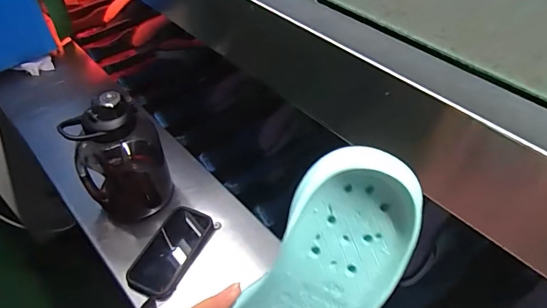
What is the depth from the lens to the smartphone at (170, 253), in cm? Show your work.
Opposite edges: (199, 211), (142, 294)
Physical size across the view ~ 16.5 cm
Size in pixels = sqrt((199 - 142)**2 + (294 - 211)**2) = 101 px
Focal length ~ 430 px
Distance from the camera = focal length * physical size / size in pixels = 430 * 16.5 / 101 = 70.2 cm
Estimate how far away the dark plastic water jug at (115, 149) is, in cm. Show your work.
Opposite edges: (93, 99), (146, 217)
Physical size across the view ~ 21.4 cm
Size in pixels = sqrt((146 - 93)**2 + (217 - 99)**2) = 129 px
Distance from the camera = focal length * physical size / size in pixels = 430 * 21.4 / 129 = 71.3 cm
